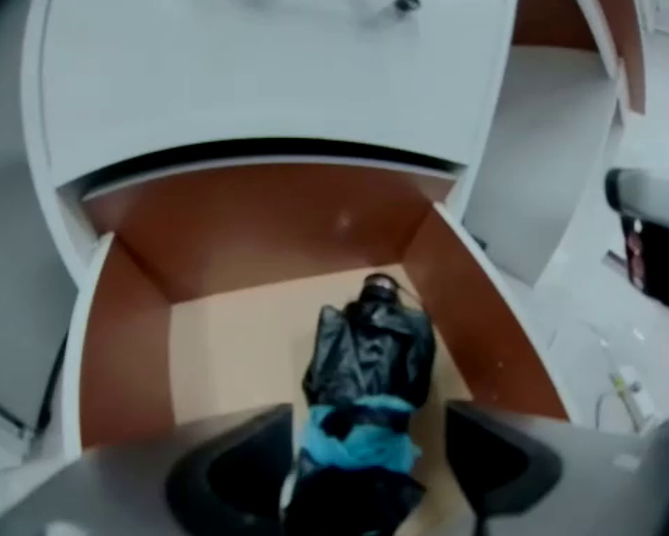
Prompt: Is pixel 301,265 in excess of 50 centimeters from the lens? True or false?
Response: false

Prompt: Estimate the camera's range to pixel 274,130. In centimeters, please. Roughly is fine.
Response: 11 centimeters

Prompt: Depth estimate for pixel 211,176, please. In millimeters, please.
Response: 125 millimeters

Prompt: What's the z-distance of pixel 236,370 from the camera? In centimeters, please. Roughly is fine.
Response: 17 centimeters

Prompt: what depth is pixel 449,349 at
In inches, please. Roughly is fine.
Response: 8 inches

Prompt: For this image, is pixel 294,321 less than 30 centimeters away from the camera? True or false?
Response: true

